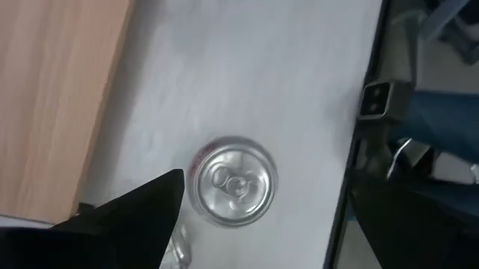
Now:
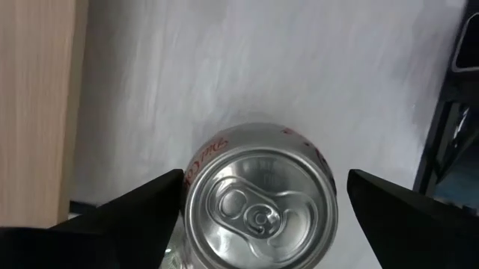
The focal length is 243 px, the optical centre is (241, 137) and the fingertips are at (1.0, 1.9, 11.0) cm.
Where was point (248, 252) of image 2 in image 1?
[227, 206]
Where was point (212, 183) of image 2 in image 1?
[210, 165]
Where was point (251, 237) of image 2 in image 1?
[230, 197]
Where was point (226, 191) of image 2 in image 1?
[217, 170]
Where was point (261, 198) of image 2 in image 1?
[236, 174]
